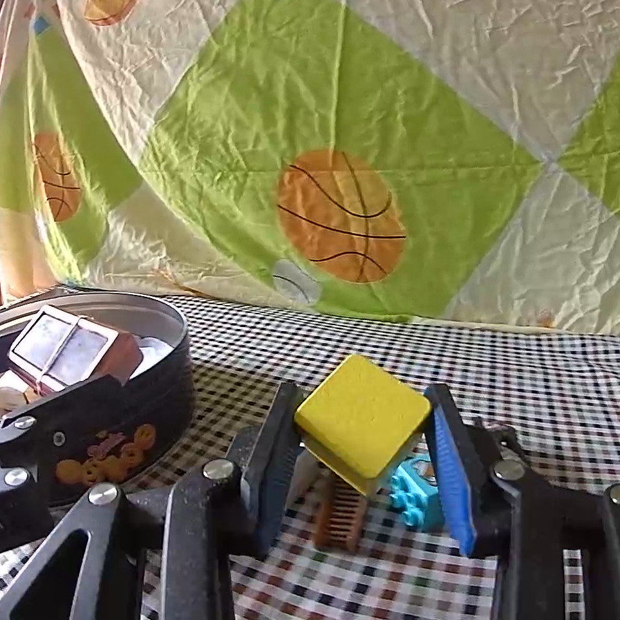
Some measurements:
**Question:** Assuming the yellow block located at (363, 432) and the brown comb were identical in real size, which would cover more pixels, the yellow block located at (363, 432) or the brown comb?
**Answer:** the yellow block

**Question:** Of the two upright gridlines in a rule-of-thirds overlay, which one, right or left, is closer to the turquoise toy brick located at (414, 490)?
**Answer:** right

